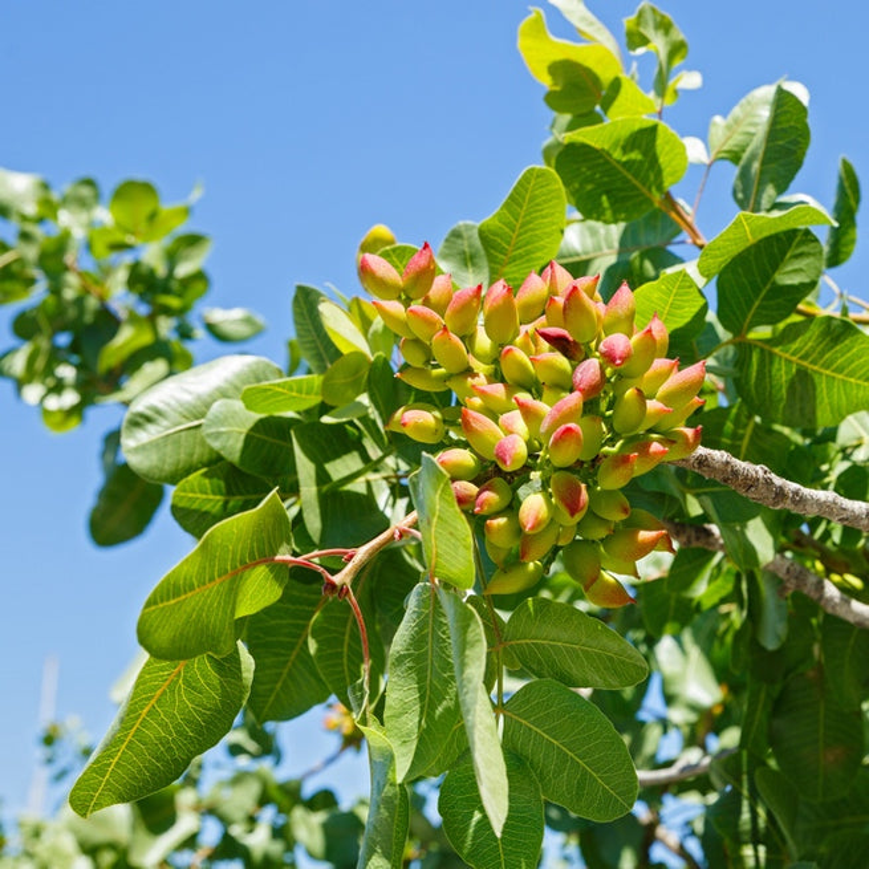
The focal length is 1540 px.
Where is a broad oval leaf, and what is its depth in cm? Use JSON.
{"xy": [163, 727], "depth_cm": 51.4}
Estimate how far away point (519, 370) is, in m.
0.536
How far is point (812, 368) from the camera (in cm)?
64.1
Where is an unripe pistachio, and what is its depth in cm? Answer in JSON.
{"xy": [500, 313], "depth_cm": 54.3}
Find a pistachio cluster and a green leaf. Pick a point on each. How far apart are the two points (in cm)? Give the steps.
Pistachio cluster: at (540, 414), depth ≈ 51.1 cm
Green leaf: at (478, 707), depth ≈ 44.4 cm
Gap across the image ≈ 8.8 cm
Depth gap = 51.1 − 44.4 = 6.7 cm
Straight-line distance = √(gap across the image² + depth gap²) = √(8.8² + 6.7²) = 11.1 cm
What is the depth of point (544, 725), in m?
0.519
